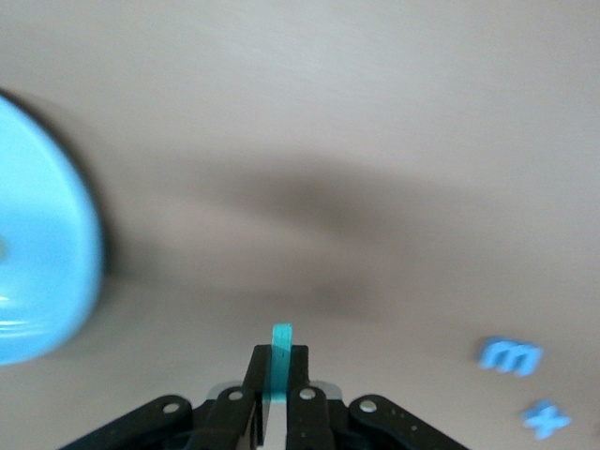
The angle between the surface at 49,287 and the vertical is 81 deg.
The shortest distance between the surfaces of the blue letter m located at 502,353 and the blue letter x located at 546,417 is 0.036 m.
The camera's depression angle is 73 deg.
